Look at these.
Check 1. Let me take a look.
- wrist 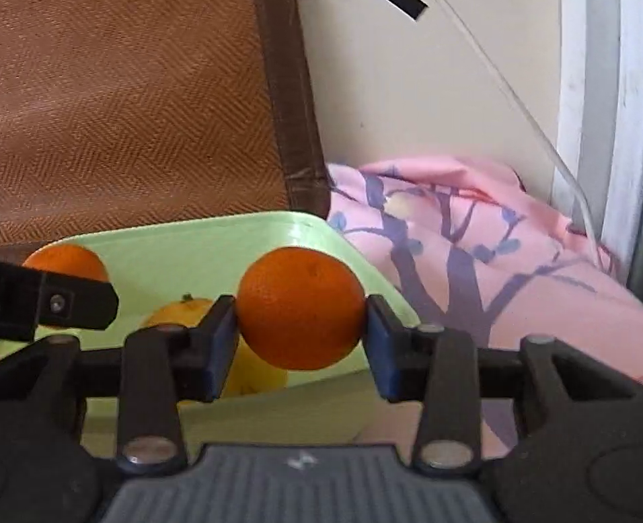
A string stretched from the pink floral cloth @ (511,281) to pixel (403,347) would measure 0.21 meters.
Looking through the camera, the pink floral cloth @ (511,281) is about 0.29 meters away.
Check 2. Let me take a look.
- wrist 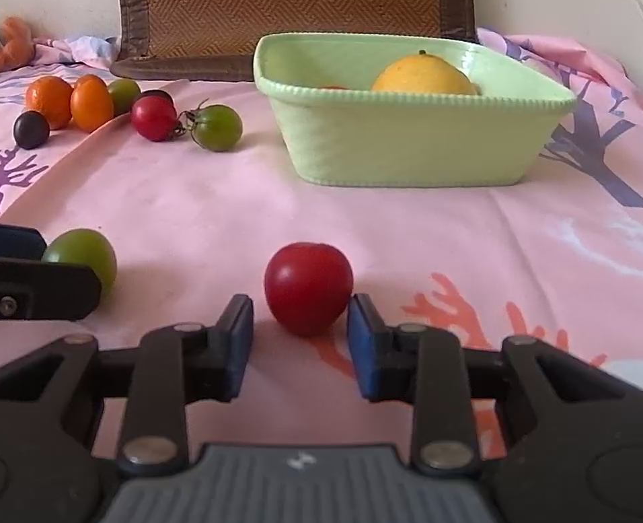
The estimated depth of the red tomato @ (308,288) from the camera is 0.15 meters.
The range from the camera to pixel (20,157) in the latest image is 0.27 meters.
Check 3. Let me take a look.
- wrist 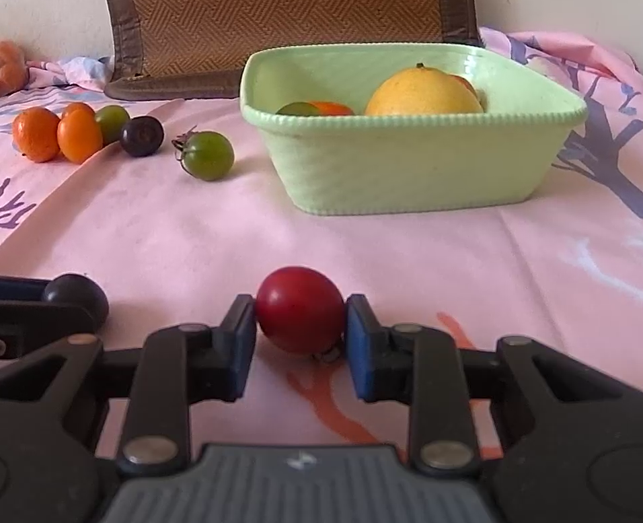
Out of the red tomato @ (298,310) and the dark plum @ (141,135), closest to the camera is the red tomato.
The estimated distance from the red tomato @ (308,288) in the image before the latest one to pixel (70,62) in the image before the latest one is 0.54 meters.
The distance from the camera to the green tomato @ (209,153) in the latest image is 0.27 meters.
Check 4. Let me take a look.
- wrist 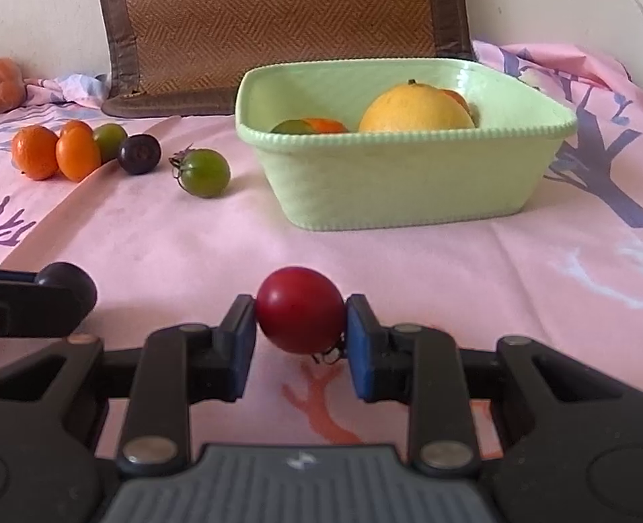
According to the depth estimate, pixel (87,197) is 0.28 meters from the camera.
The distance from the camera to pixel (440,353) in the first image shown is 0.09 meters.
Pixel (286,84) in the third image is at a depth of 0.34 meters.
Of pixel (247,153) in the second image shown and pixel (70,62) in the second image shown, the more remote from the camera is pixel (70,62) in the second image shown.
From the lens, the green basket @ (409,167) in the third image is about 0.22 meters away.
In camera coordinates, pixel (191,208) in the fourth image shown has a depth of 0.27 meters.
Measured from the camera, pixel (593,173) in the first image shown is 0.44 meters away.
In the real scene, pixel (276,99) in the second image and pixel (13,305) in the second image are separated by 0.15 meters, point to point.
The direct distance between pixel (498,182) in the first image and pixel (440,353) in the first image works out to 0.36 meters.
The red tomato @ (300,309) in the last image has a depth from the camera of 0.14 meters.
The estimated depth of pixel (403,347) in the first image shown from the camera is 0.11 meters.
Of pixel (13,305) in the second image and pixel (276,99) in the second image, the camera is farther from pixel (276,99) in the second image.
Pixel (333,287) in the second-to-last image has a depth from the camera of 0.15 meters.
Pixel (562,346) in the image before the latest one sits 0.17 meters from the camera.
